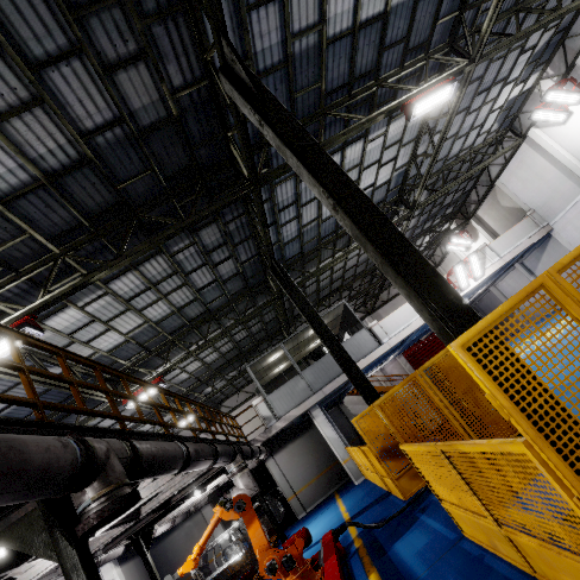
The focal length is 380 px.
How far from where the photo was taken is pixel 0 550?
6.18 metres

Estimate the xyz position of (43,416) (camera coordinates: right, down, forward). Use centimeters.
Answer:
(-275, 142, 443)

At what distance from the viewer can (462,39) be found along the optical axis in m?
11.3

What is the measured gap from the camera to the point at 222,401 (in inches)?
1179

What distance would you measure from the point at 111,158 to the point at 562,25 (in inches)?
696

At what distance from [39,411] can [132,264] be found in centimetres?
711

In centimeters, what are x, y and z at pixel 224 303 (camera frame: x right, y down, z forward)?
(-279, 59, 1657)

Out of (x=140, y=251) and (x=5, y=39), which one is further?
(x=140, y=251)

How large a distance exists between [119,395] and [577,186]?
2160cm

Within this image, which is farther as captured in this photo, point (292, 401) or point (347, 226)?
point (292, 401)

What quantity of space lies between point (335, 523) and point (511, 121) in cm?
2039

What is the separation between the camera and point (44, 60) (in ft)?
20.0

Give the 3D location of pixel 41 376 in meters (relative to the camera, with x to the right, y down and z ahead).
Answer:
(-3.14, 1.09, 5.00)

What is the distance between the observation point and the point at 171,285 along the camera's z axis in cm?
1314

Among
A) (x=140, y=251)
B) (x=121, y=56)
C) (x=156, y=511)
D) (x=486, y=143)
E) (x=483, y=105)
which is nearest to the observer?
(x=121, y=56)

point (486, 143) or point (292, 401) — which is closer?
point (292, 401)

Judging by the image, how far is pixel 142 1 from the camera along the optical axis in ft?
20.2

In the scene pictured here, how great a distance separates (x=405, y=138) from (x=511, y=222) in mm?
13041

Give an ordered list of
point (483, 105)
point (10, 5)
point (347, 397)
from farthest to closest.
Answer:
point (347, 397) > point (483, 105) > point (10, 5)

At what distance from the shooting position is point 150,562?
40.7ft

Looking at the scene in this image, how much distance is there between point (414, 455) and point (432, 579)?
1.54 meters

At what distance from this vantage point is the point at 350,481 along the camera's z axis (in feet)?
62.1

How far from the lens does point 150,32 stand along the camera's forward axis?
6.58 metres
